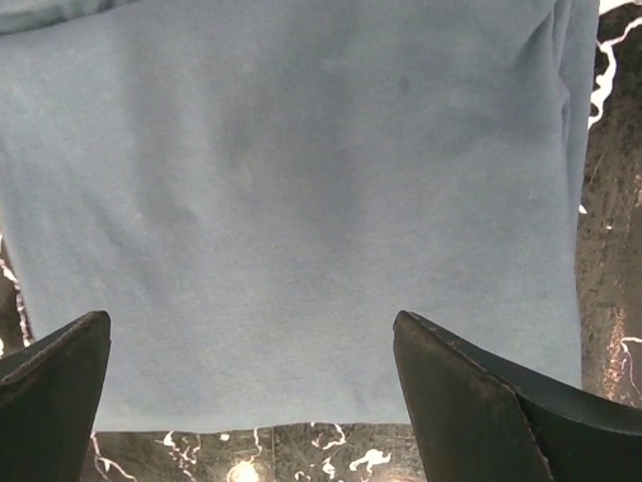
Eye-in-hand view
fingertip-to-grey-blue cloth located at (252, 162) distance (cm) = 8
